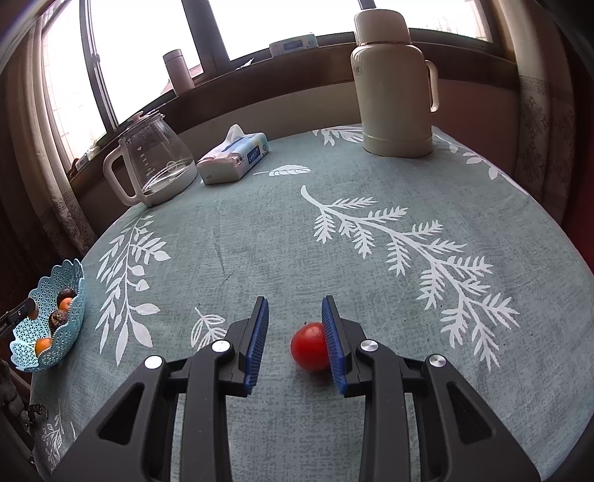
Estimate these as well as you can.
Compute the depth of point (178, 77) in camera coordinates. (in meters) 0.482m
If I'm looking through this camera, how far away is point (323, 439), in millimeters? 89mm
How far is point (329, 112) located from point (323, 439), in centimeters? 65.2cm
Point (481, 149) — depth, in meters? 0.522m
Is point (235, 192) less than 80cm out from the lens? yes
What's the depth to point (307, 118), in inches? 21.9in
